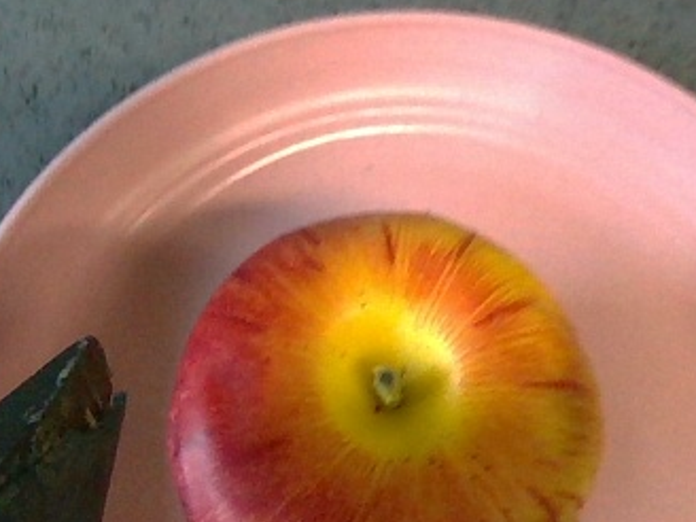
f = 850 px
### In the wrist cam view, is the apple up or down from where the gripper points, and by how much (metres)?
Target offset 0.022 m down.

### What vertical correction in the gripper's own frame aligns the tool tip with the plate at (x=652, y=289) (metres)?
Move 0.055 m down.

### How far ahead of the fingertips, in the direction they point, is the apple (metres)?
Approx. 0.008 m.

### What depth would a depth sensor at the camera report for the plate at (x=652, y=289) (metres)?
It's 0.200 m away.

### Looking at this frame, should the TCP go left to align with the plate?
No.

